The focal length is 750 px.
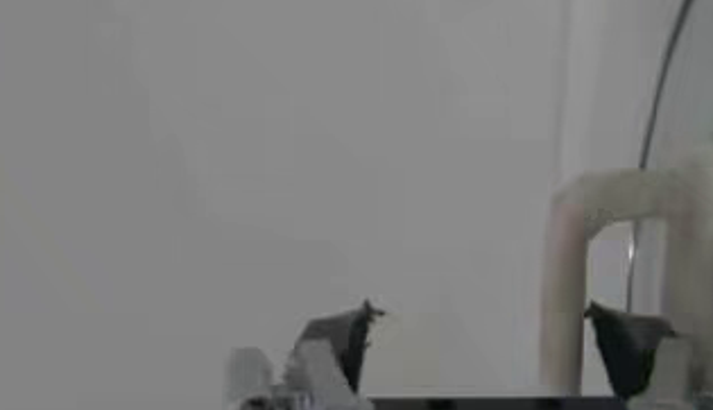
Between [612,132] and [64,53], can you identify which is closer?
[612,132]

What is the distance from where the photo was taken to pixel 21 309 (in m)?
0.57

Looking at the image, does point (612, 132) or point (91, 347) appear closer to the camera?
point (612, 132)

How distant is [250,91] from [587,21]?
24.0cm

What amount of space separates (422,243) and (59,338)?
0.887 ft

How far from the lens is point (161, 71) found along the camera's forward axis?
539 millimetres

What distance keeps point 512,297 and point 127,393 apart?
29.2 centimetres

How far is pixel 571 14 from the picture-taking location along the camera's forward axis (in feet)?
1.63

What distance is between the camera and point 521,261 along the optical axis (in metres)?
0.56

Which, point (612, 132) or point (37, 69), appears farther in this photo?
point (37, 69)

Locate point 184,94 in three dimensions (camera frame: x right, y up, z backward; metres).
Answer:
(-0.120, 0.080, -0.542)

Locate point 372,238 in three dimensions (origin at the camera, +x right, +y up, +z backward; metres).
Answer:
(0.014, -0.025, -0.563)

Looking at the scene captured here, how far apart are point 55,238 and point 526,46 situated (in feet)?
1.20

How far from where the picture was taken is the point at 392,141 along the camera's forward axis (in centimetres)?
54.8

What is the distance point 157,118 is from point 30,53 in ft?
0.32

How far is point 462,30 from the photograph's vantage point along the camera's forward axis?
0.53 meters

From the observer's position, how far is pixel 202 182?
1.814ft

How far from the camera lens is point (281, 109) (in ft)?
1.78

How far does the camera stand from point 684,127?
293 mm

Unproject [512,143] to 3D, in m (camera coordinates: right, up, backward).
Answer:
(0.117, 0.046, -0.544)

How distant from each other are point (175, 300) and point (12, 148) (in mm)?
156
